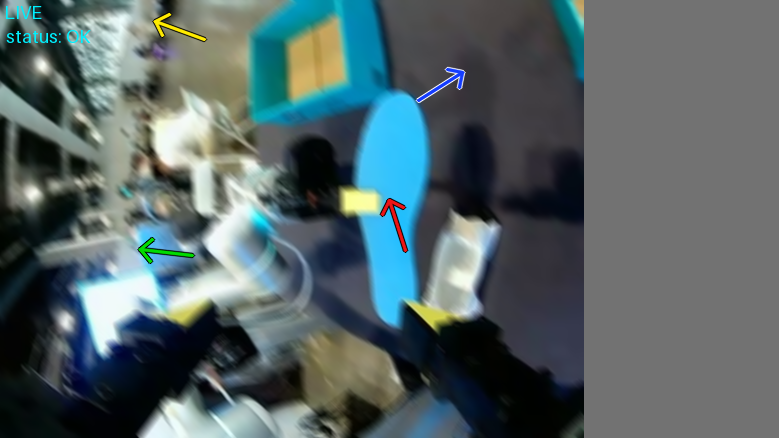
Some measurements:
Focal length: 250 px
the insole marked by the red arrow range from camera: 23.8 centimeters
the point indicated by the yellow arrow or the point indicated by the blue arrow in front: the point indicated by the blue arrow
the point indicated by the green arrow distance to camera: 273.0 centimeters
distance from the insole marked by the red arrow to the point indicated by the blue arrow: 34.3 centimeters
